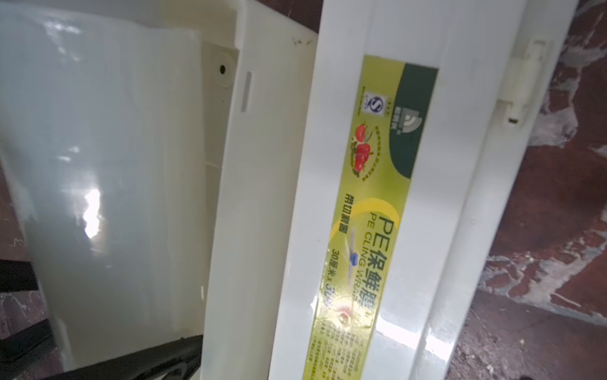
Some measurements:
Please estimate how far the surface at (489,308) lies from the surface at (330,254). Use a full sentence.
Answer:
The actual distance between the surface at (489,308) and the surface at (330,254) is close to 8.2 cm.
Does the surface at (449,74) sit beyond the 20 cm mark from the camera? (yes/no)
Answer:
No
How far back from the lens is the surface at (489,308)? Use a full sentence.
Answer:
The range from the camera to the surface at (489,308) is 14.7 cm.
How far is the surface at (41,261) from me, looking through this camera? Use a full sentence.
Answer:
The surface at (41,261) sits 15.1 cm from the camera.
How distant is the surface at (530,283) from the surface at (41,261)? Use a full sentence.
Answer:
Measured point to point, the surface at (41,261) and the surface at (530,283) are 21.1 cm apart.
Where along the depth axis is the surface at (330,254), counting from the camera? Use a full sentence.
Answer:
The surface at (330,254) lies at roughly 15.4 cm from the camera.
